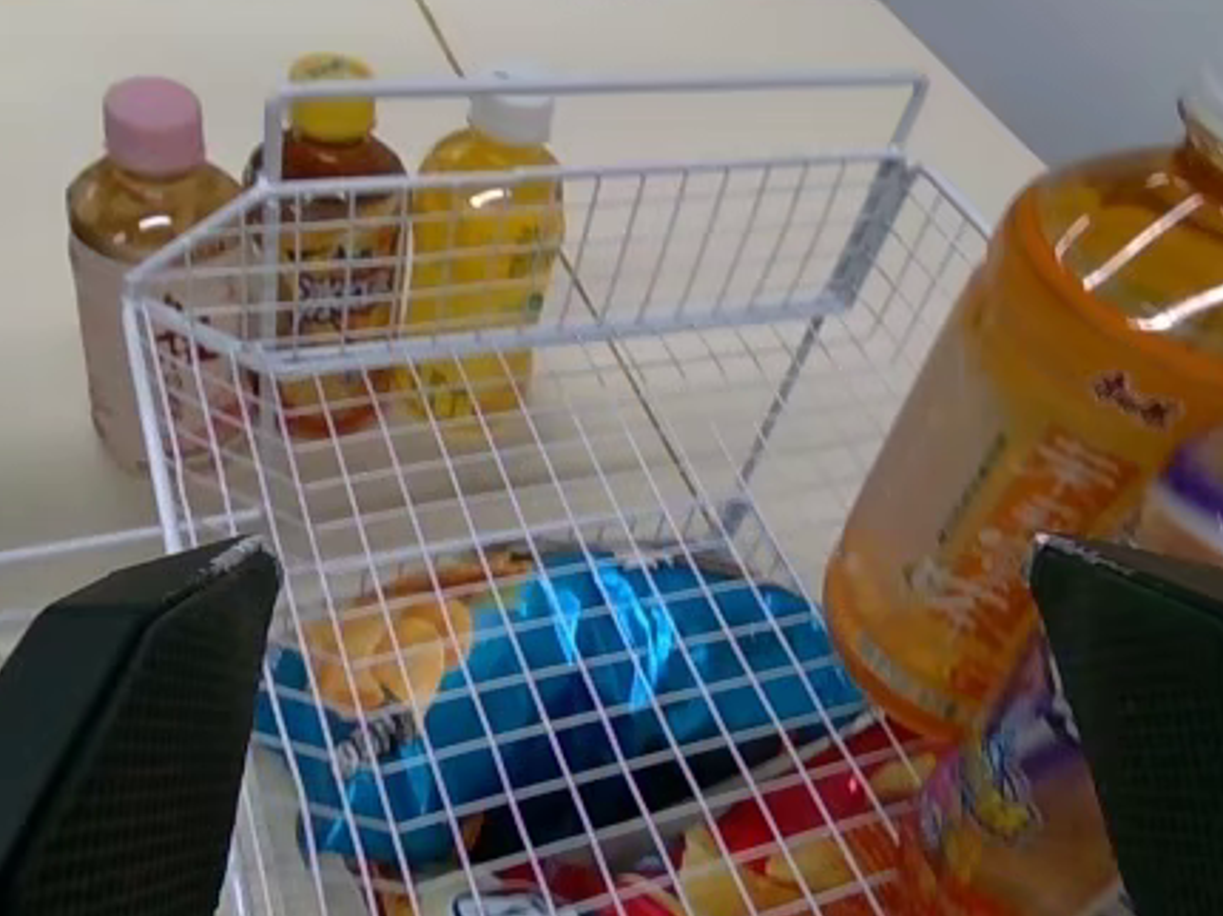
Which has less clearance from the photo's top edge, the pink cap near (152, 118) or the yellow bottle near (1161, 291)?
the pink cap

Picture a shutter sliding down over the image from the top. Which gets covered first: the pink cap near (152, 118) or the yellow bottle near (1161, 291)?
the pink cap

If one person said the pink cap near (152, 118) is left of the yellow bottle near (1161, 291) and another said the yellow bottle near (1161, 291) is left of the pink cap near (152, 118), which claim would be wrong, the first claim or the second claim?
the second claim

Hooking the pink cap near (152, 118) and towing it leftward across the picture would take it which way, toward the centre or away from the centre?
away from the centre

